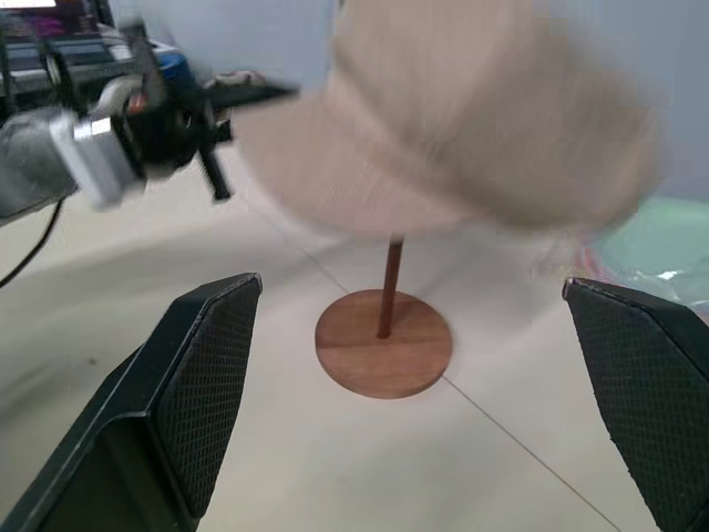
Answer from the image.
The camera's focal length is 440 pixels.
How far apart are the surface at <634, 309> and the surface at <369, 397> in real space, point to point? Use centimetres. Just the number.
32.7
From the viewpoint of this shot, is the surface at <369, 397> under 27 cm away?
Nope
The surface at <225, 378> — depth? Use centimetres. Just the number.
8.0
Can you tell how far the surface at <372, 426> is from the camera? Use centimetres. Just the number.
36.1
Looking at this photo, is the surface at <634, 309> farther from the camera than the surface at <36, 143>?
Nope
